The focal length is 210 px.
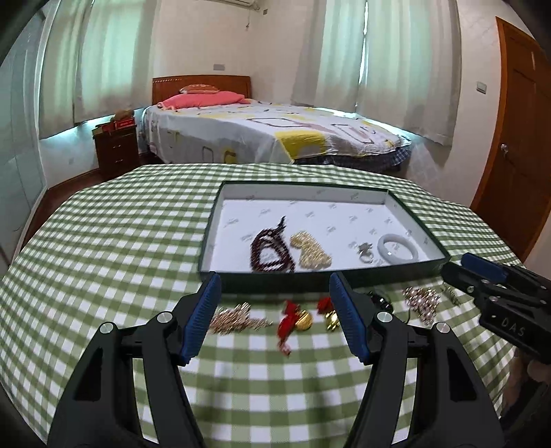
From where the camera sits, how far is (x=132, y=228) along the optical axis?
0.28 metres

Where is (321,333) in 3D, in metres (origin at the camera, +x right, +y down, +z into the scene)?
(0.042, 0.103, 0.176)

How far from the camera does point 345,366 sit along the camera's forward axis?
0.15 meters

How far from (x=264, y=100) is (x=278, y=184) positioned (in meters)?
2.56

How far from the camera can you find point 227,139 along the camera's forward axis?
28.46 inches

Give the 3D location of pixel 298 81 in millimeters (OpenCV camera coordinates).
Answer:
(240, -1489, 1881)

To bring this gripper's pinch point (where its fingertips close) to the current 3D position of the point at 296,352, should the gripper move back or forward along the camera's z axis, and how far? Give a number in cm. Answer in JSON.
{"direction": "forward", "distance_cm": 2.9}

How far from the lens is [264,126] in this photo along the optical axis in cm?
65.8

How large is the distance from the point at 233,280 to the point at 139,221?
0.21 metres

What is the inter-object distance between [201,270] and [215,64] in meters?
2.85

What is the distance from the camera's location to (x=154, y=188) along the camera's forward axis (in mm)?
392

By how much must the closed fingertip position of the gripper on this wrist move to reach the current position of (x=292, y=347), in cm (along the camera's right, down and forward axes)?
(1.5, 7.5, 3.3)

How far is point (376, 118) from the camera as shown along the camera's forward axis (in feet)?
4.85

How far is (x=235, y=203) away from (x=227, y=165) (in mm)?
195

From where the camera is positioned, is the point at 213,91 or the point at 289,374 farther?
the point at 213,91

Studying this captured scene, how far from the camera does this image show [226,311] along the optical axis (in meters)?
0.19

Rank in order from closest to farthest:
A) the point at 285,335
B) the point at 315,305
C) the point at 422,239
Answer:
the point at 285,335 < the point at 315,305 < the point at 422,239

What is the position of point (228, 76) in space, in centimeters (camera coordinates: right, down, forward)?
(-61.5, -189.0, 222.7)

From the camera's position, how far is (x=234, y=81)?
231.5 centimetres

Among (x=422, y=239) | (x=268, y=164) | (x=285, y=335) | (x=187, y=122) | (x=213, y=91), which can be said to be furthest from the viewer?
(x=213, y=91)

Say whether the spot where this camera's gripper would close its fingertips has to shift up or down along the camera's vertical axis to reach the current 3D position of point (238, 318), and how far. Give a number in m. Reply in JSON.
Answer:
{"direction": "down", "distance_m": 0.055}

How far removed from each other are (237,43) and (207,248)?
10.011ft

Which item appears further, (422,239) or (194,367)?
(422,239)

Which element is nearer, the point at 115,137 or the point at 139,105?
the point at 115,137

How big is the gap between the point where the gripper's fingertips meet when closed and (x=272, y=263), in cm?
9.8

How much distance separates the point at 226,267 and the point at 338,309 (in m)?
0.17

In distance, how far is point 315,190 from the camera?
376 mm
